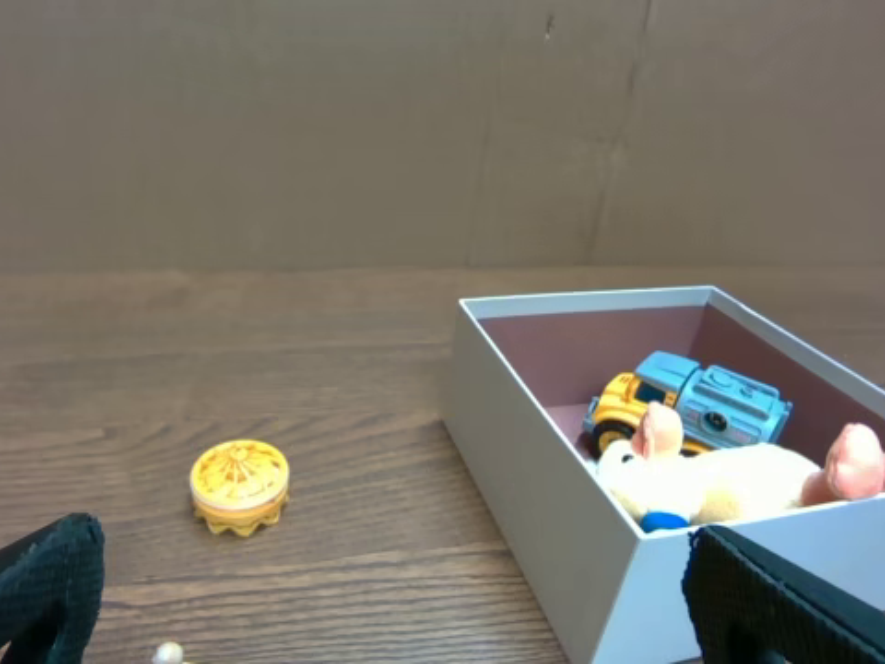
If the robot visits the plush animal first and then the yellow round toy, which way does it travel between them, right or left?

left

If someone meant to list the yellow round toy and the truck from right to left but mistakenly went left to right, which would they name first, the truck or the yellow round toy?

the yellow round toy

